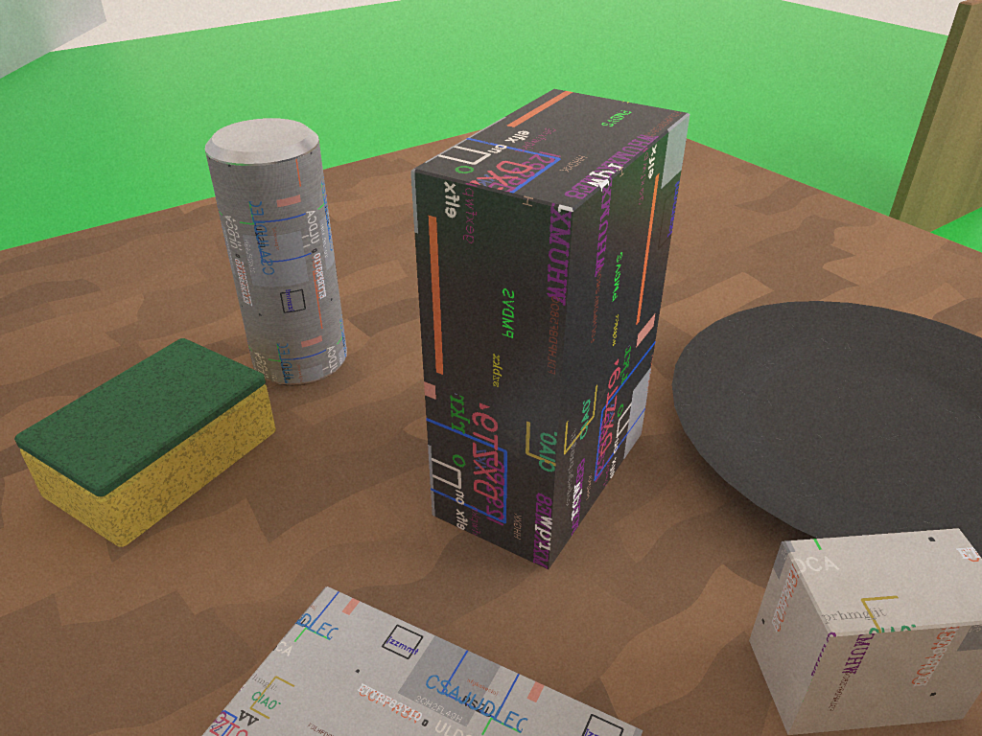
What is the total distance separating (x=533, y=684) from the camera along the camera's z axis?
0.904 feet

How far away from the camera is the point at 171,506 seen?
14.00 inches

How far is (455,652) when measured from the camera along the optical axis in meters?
0.286

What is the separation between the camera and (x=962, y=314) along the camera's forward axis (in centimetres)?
49.4

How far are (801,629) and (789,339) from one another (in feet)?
0.760

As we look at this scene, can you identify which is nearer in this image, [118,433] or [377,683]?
[377,683]

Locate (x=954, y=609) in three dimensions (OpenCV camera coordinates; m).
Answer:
(0.146, 0.076, 0.247)

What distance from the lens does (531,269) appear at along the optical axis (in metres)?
0.254

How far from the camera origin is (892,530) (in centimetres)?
33.6

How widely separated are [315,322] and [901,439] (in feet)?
0.999

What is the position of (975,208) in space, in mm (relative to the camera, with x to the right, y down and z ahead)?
(1494, -492, 2419)

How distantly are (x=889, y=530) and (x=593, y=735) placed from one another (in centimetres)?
16.4

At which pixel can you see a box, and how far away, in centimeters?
[872, 631], 24.1 centimeters

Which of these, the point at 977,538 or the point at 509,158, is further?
the point at 977,538

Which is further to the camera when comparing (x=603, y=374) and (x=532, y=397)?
(x=603, y=374)

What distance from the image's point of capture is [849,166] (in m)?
2.713

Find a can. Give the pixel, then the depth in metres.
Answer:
[279, 246], 0.380 metres

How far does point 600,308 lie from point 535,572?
120 mm

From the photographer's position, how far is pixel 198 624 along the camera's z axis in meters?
0.311
